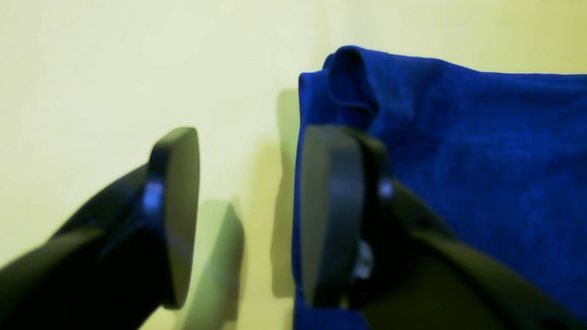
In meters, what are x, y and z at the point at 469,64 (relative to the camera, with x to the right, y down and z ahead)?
(0.081, -0.046, 0.201)

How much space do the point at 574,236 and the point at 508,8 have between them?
4.40 inches

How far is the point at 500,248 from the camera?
185 mm

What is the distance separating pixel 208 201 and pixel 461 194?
10.8 cm

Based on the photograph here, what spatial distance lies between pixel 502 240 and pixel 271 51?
0.129m

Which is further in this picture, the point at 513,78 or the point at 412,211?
the point at 513,78

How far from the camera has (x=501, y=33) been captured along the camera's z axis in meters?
0.209

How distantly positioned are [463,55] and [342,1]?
0.062 m

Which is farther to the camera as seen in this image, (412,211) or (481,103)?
(481,103)

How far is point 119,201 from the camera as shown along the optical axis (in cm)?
8.4

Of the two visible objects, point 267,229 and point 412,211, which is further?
point 267,229

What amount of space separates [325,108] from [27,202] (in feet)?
0.382

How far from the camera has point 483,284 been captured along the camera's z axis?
65 mm

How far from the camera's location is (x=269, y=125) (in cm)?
17.5

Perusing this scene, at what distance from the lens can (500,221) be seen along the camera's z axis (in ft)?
0.615

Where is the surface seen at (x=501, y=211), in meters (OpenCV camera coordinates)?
(0.091, 0.021, 0.188)

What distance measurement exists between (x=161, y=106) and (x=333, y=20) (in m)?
0.084

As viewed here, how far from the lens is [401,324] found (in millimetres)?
83

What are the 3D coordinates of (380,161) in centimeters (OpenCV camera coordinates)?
(1.8, -0.1, 8.7)

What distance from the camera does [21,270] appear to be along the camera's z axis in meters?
0.063

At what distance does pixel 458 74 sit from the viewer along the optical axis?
18.6 cm
